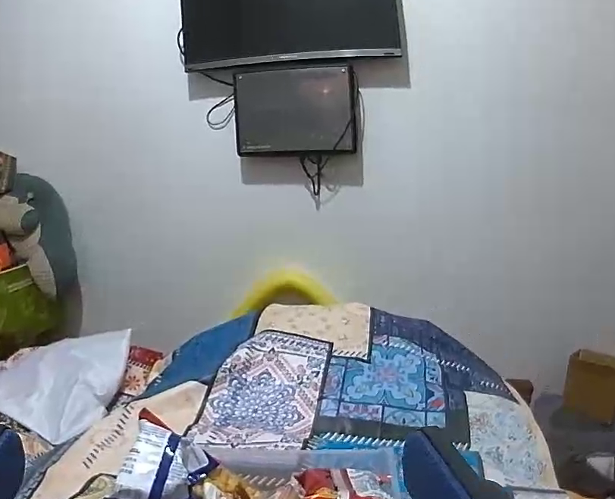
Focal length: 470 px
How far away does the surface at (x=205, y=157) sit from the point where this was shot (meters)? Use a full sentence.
The surface at (x=205, y=157) lies at roughly 1.618 meters from the camera.
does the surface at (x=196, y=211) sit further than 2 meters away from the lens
no
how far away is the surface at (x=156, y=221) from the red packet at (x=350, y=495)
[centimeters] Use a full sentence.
Between the red packet at (x=350, y=495) and the surface at (x=156, y=221), the distance is 151.0 centimeters.
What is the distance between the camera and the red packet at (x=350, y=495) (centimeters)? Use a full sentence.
Looking through the camera, the red packet at (x=350, y=495) is about 34.1 centimeters away.
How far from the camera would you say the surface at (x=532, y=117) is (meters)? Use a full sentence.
From the lens, the surface at (x=532, y=117) is about 1.386 meters away.
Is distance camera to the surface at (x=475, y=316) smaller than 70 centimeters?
no
